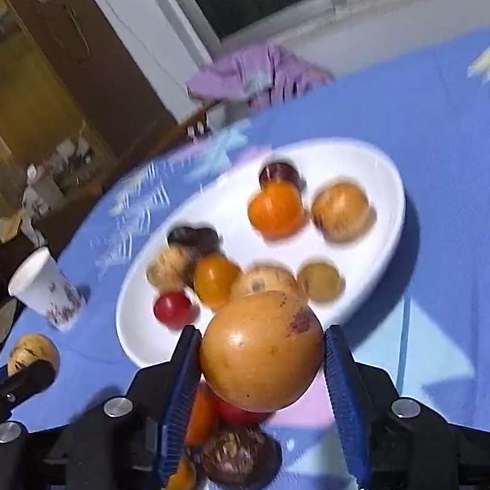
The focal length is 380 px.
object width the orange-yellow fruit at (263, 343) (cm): 4
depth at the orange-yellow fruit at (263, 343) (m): 0.11
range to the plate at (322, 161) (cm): 35
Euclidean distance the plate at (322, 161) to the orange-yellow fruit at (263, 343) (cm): 27
